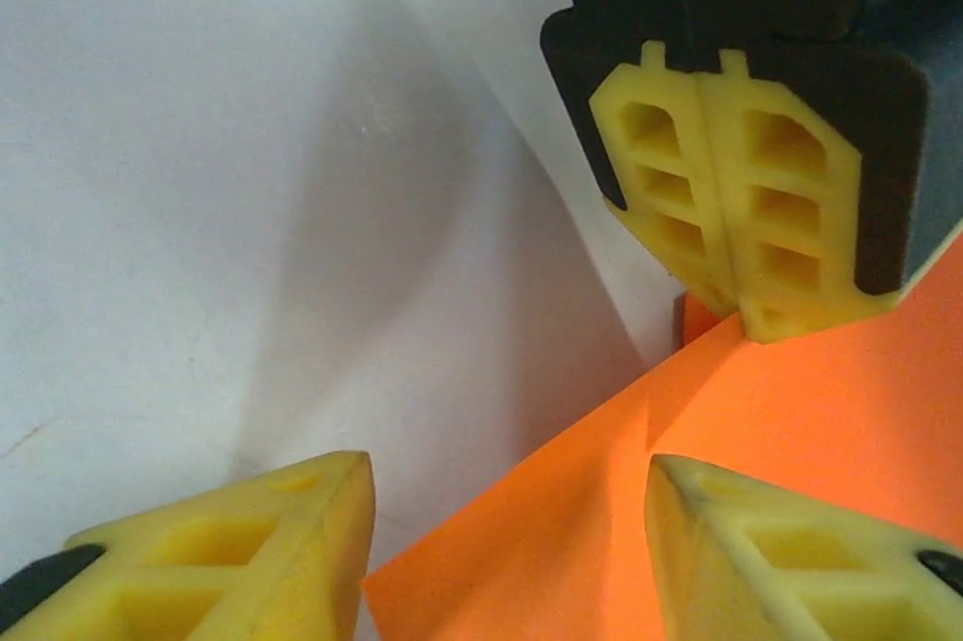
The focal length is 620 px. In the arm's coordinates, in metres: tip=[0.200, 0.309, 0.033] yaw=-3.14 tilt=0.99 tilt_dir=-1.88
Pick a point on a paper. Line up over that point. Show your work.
Paper: at (792, 388)
Spot straight below the gripper: (463, 494)
Gap right in the image: about 0.077 m
Gap up in the image: about 0.026 m
Image right, in the arm's axes = (cos(yaw), sin(yaw)) = (cos(-3.14), sin(-3.14)) = (-1.000, -0.002)
Image up, in the arm's axes = (-sin(yaw), cos(yaw)) = (0.002, -1.000)
Move = gap right * image right + gap up * image up = 0.077 * (-1.000, -0.002) + 0.026 * (0.002, -1.000) = (-0.077, -0.026) m
Target = tip + move = (0.200, 0.309) + (-0.077, -0.026) = (0.123, 0.283) m
Distance to move = sqrt((-0.077)^2 + (-0.026)^2) = 0.081 m
Already lined up (within 0.02 m)? 0.081 >= 0.02, so no
